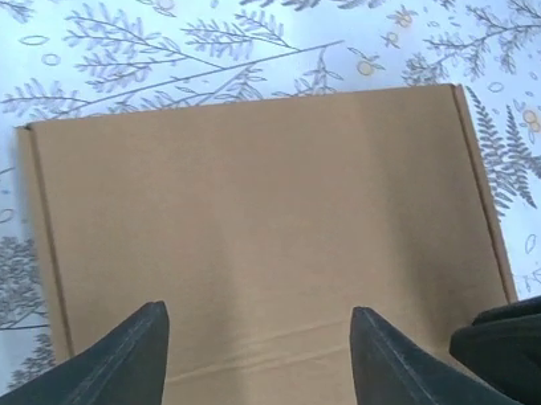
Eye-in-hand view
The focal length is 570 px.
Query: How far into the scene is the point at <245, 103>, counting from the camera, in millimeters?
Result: roughly 245 mm
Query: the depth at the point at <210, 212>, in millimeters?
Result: roughly 228 mm
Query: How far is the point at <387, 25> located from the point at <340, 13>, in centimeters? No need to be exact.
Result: roughly 3 cm
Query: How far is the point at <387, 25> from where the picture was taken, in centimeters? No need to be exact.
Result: roughly 32 cm
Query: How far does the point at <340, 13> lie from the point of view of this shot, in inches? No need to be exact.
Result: roughly 12 in
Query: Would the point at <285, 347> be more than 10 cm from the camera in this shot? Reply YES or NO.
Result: YES
